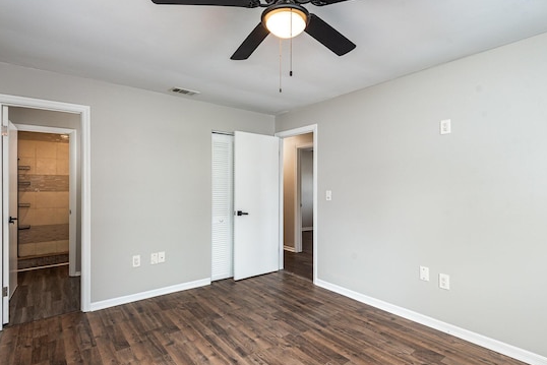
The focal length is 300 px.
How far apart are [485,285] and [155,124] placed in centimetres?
364

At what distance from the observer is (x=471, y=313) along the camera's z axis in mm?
2531

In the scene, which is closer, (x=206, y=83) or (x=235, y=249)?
(x=206, y=83)

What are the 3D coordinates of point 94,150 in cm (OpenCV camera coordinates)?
(-187, -33, 316)

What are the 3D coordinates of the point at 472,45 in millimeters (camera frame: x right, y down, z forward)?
(1549, -1068, 2342)

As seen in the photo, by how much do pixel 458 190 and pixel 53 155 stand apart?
5.84 metres

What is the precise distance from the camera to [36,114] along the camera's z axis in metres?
3.94

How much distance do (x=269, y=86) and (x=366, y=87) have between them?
108 cm

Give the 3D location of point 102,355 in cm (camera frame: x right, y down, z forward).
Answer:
(-133, 134, 236)

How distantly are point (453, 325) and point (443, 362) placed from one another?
0.51m

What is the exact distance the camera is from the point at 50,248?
502 cm

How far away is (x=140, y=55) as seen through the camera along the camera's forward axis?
2549 millimetres

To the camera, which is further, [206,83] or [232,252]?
[232,252]

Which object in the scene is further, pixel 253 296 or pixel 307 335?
pixel 253 296

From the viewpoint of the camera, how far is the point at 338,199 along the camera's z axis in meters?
3.70

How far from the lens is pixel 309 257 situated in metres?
5.47

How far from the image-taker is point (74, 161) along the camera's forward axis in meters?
4.20

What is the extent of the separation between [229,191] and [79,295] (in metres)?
2.16

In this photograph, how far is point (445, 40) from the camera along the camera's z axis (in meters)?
2.26

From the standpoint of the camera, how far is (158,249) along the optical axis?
3.59 metres

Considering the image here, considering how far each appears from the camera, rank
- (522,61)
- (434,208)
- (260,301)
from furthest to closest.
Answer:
(260,301) → (434,208) → (522,61)

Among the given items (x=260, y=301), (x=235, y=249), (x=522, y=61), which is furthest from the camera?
(x=235, y=249)

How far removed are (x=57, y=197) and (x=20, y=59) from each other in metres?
3.14
